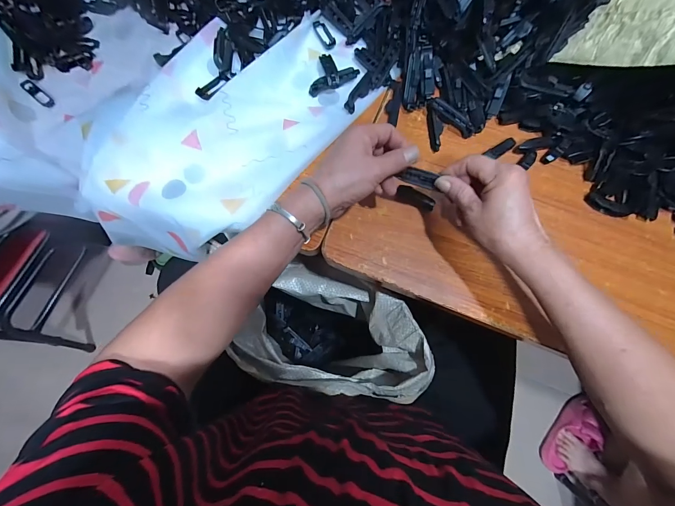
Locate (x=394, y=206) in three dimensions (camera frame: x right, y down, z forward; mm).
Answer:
(76, -63, 418)

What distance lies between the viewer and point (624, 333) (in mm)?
260

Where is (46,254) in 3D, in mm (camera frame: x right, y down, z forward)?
(-676, 5, 726)

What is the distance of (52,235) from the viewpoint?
0.727m

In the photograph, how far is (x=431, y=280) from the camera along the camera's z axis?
39.6 centimetres

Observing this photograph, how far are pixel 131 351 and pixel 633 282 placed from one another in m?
0.550

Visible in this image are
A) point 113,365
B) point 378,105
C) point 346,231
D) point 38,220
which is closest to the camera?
point 113,365

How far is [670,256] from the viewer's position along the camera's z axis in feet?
1.300

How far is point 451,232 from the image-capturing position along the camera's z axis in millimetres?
407

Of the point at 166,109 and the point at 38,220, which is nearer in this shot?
the point at 166,109

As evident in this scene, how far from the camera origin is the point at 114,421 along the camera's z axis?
0.204 meters

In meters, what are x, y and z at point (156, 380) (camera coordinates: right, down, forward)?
(-0.139, 0.098, 0.240)

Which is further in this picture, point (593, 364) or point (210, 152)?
point (210, 152)

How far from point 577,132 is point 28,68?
0.788 m

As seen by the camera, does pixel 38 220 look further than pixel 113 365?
Yes

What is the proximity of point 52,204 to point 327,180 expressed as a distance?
1.469 ft

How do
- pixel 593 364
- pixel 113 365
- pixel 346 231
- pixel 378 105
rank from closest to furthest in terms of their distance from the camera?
pixel 113 365 < pixel 593 364 < pixel 346 231 < pixel 378 105

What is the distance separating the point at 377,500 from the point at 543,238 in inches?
10.30

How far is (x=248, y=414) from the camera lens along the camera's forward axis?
0.347 m

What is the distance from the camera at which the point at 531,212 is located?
296 millimetres

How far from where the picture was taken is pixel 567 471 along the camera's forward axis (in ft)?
2.708

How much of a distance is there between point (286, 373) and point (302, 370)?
0.024m

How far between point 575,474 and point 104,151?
1239 mm
